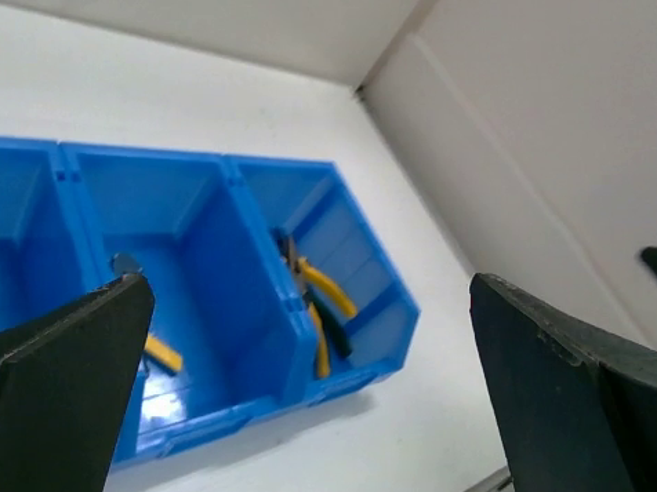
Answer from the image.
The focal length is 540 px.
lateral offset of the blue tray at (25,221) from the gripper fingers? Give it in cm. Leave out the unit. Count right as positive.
-24
